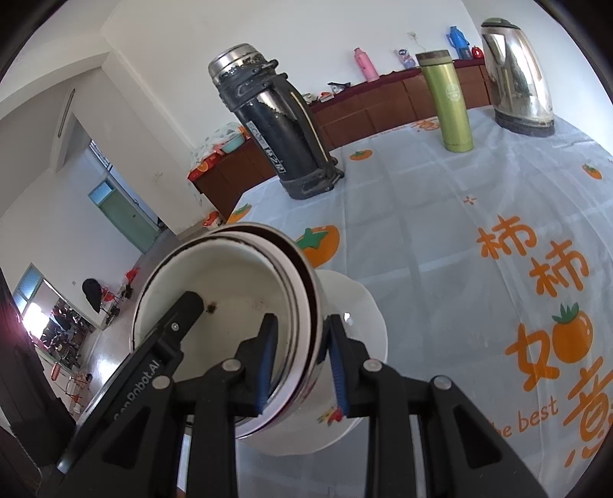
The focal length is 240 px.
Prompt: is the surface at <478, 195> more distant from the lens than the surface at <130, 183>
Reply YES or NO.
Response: NO.

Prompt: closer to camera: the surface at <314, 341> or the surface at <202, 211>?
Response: The surface at <314, 341>.

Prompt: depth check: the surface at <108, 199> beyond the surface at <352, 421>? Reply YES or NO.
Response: YES.

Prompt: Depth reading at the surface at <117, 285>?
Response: 13.3 ft or so.

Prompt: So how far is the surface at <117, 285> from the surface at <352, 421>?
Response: Estimated: 18.6 ft.

